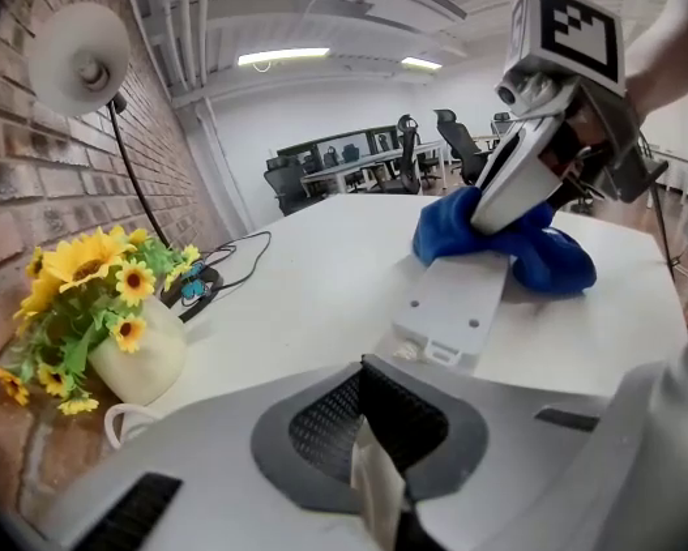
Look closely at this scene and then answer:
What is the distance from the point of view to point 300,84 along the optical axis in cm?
270.5

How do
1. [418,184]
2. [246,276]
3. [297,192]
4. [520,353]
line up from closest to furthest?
[520,353] < [246,276] < [418,184] < [297,192]

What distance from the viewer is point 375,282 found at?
20.2 centimetres

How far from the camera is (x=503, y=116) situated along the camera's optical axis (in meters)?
2.33

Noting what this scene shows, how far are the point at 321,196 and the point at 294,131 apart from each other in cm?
164.6

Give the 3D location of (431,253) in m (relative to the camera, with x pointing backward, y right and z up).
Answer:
(-0.157, 0.074, 0.018)

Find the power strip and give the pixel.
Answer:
[456, 306]

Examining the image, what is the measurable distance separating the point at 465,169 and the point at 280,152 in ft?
9.98

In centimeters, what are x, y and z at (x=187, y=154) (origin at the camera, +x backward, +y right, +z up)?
(-188.3, -200.6, 146.8)

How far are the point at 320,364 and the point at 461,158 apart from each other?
80.81 inches

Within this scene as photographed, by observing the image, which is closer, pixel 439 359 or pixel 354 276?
pixel 439 359

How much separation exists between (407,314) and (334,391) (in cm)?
6.8

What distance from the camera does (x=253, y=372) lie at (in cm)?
15.0

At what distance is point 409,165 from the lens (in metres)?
1.69

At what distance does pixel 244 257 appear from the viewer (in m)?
0.40

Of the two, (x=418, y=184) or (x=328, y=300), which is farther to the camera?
(x=418, y=184)

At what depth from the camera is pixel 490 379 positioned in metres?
0.09

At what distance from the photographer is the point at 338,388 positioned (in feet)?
0.27
